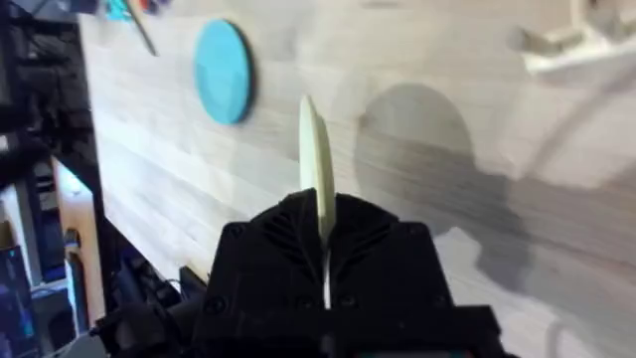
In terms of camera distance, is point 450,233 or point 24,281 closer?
point 450,233

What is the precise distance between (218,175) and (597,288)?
1.331 feet

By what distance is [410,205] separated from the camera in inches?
10.90

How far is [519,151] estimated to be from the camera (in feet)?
0.709

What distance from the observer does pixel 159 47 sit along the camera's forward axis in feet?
1.745

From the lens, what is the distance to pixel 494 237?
23.6 cm

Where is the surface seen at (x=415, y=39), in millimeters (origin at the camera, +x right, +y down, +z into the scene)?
(64, -92, 248)

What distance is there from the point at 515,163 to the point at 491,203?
0.030m

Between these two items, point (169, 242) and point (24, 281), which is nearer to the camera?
point (169, 242)

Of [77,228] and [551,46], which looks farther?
[77,228]

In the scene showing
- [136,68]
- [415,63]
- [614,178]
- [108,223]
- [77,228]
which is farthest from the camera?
[77,228]

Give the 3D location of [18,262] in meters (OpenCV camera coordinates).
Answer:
(-1.325, 0.386, 1.582)

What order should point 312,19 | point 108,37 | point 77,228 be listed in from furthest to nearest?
1. point 77,228
2. point 108,37
3. point 312,19

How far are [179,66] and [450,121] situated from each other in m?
0.398

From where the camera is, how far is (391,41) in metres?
0.262

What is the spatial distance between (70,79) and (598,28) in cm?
430.2

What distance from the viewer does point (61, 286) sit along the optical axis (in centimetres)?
183.2

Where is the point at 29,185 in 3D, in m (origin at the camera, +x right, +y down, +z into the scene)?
(-1.621, 0.066, 2.008)

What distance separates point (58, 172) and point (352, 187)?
172.9cm

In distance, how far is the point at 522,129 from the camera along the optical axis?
0.698 ft

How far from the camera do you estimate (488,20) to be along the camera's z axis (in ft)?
0.700

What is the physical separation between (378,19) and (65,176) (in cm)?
165.1

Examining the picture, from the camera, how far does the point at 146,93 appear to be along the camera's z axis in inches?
23.48
